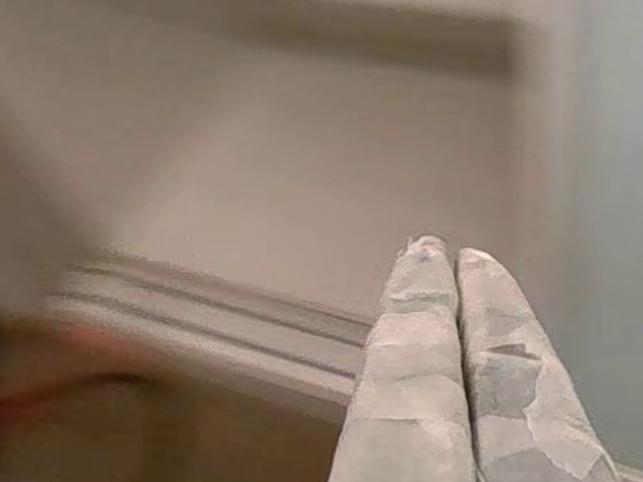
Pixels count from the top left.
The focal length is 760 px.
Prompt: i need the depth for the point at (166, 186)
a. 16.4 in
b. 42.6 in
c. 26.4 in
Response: b

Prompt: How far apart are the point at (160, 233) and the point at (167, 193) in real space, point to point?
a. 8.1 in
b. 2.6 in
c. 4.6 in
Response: b

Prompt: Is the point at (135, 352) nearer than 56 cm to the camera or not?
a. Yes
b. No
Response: b

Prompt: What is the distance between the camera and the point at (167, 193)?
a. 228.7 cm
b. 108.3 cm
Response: b

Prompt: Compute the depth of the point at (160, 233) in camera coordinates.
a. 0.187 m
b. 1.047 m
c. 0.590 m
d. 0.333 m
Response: b

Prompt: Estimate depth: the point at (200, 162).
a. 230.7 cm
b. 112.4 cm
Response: b

